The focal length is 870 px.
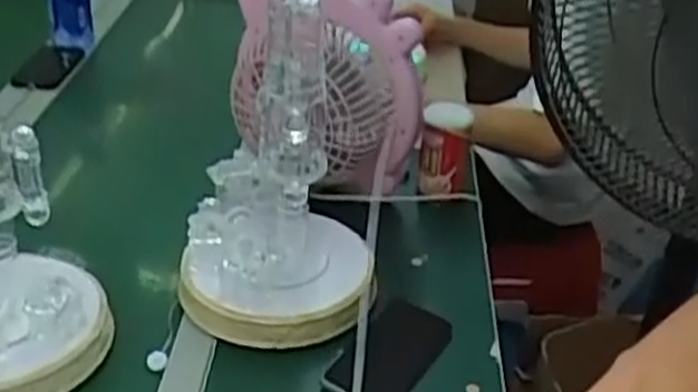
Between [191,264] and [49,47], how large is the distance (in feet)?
2.765

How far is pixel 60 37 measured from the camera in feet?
5.313

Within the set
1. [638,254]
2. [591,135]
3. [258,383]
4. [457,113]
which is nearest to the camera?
[591,135]

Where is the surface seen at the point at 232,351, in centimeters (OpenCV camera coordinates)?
(-12.2, 16.3, 92.0)

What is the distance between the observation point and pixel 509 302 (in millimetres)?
1863

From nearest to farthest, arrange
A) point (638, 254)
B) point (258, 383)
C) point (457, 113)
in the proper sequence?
point (258, 383)
point (457, 113)
point (638, 254)

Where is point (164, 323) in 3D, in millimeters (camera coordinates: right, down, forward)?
(-200, 139, 957)

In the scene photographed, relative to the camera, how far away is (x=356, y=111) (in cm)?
105.1

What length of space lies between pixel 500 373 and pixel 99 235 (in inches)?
42.61

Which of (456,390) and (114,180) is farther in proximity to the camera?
(114,180)

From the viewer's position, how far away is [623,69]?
780mm

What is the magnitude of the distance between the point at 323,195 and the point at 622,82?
430 mm

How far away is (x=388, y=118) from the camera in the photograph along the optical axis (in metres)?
1.096

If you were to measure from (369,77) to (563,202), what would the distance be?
603 mm

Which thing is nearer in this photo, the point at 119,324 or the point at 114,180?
the point at 119,324

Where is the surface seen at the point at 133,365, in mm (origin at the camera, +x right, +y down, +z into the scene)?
(-221, 175, 906)

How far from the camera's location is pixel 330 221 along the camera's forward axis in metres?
1.062

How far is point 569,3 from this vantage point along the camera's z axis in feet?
2.148

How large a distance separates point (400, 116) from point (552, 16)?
476 millimetres

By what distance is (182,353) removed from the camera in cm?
92.9

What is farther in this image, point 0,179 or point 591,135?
point 0,179

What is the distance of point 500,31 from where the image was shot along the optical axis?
163.2 centimetres

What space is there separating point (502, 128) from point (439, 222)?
17.9cm
